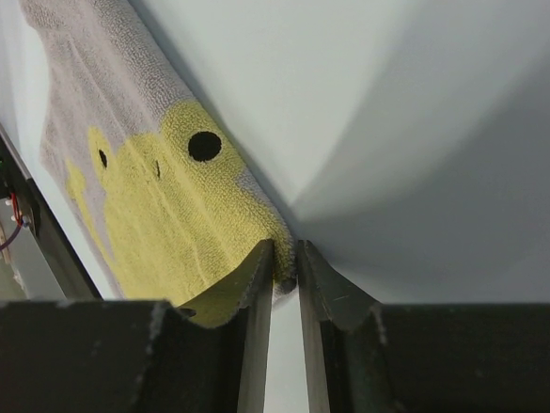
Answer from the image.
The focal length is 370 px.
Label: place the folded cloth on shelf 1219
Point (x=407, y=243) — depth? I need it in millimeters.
113

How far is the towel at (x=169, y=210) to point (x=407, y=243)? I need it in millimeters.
131

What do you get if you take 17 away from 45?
28

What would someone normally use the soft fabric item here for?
It is normally used for drying or wiping things.

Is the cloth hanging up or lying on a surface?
Lying on a surface

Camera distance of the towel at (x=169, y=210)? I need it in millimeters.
200

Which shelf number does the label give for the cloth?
Shelf 1219

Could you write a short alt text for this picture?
A gripper's dark fingers reach the edge of a grey and yellow towel on a pale surface.

